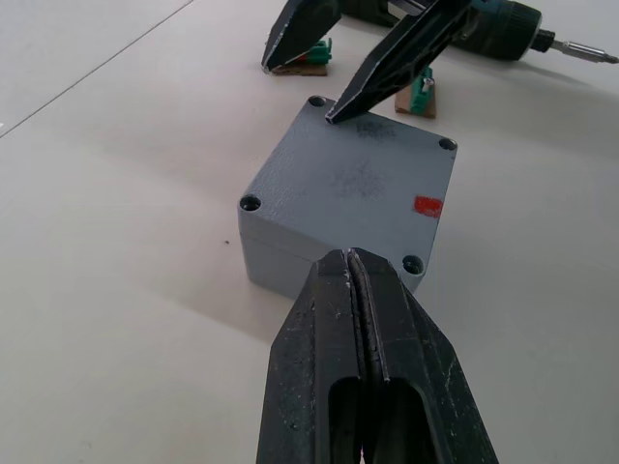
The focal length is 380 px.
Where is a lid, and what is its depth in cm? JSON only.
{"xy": [364, 178], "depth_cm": 14.8}
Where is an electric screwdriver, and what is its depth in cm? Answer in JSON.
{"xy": [492, 25], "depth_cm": 29.3}
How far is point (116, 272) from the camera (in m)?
0.179
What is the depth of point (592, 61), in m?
0.298
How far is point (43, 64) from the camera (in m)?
0.266
